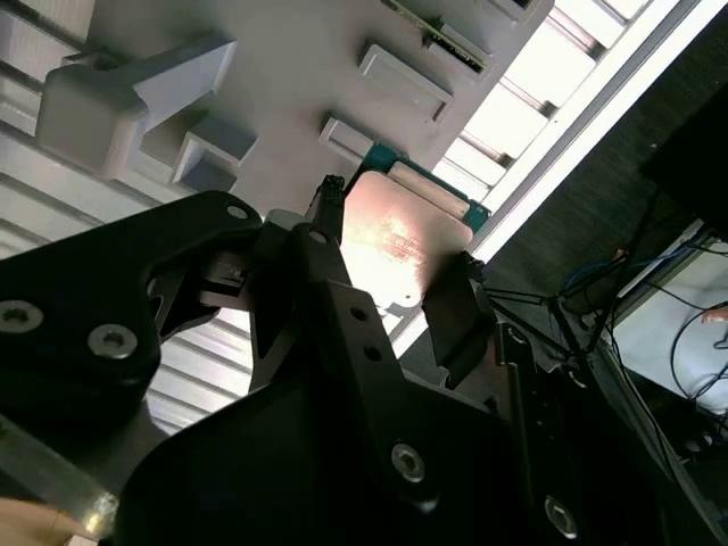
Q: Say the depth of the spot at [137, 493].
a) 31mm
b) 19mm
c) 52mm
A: c)
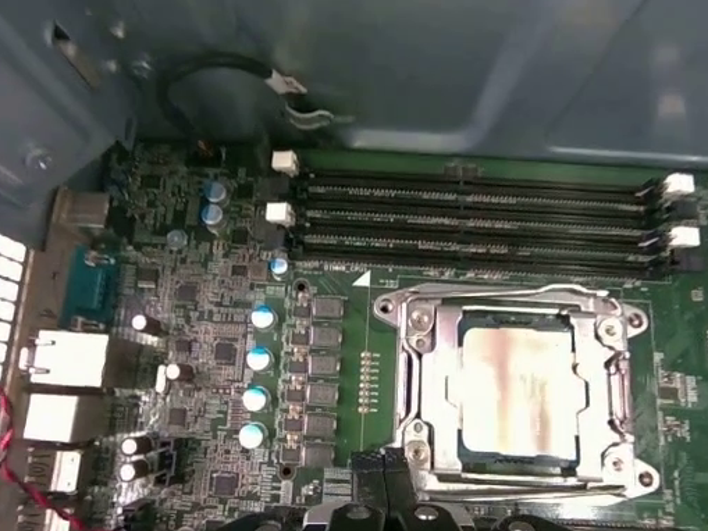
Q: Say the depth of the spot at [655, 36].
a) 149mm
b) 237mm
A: a)
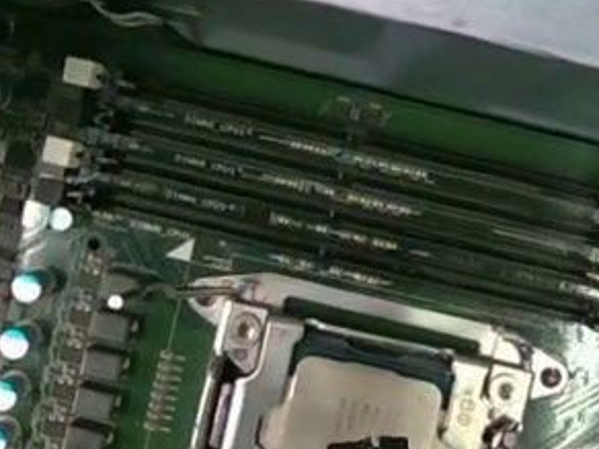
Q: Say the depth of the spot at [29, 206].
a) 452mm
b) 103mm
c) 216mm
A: c)
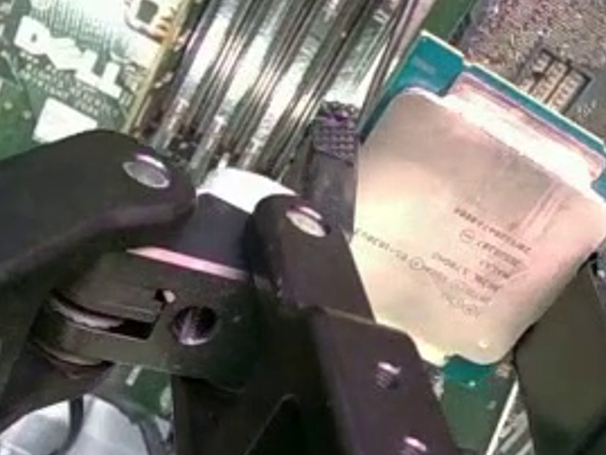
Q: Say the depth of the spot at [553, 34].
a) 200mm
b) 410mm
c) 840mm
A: a)
